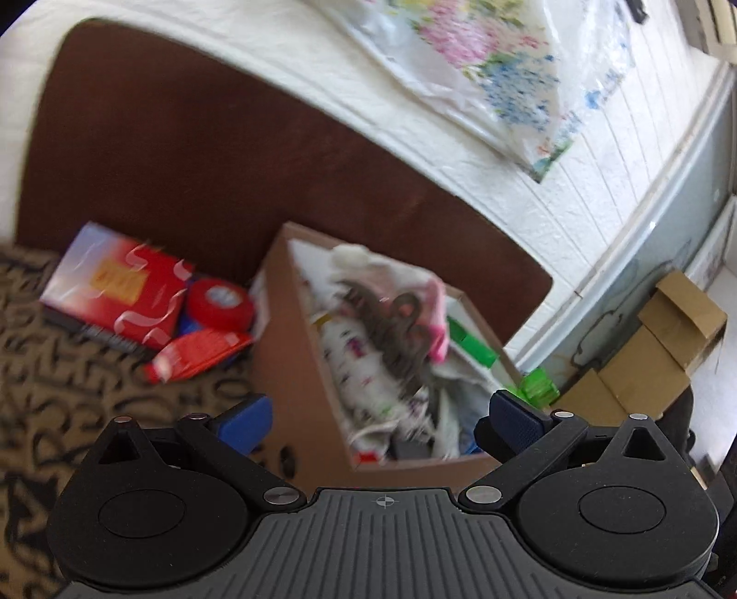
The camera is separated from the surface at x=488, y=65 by 296 millimetres.
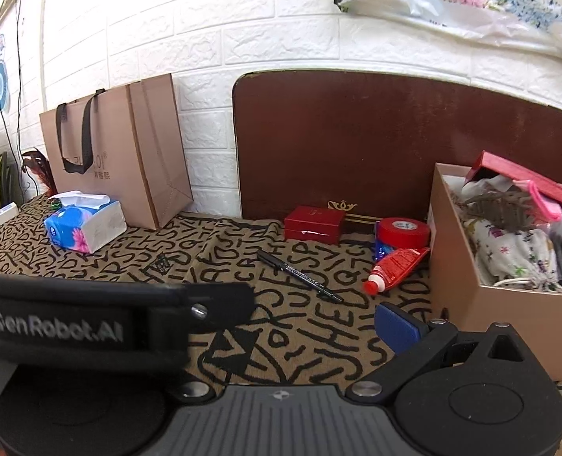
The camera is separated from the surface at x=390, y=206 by 426 millimetres.
